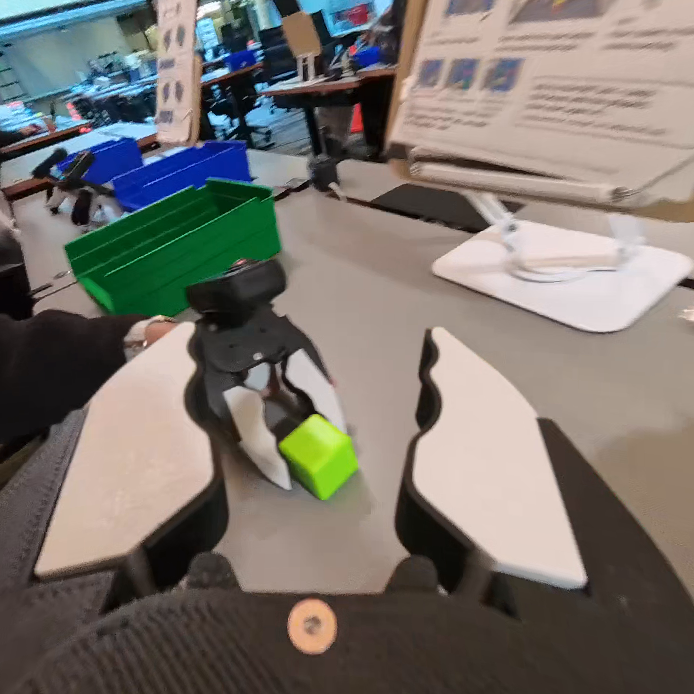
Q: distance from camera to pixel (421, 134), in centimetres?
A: 42.2 centimetres
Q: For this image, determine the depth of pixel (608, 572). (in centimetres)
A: 6.4 centimetres
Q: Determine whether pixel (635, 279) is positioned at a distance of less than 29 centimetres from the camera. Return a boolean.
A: false
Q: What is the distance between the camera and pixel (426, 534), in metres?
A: 0.073 metres
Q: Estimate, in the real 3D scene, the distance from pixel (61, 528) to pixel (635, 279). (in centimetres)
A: 52.6 centimetres
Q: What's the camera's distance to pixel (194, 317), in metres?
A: 0.562 metres
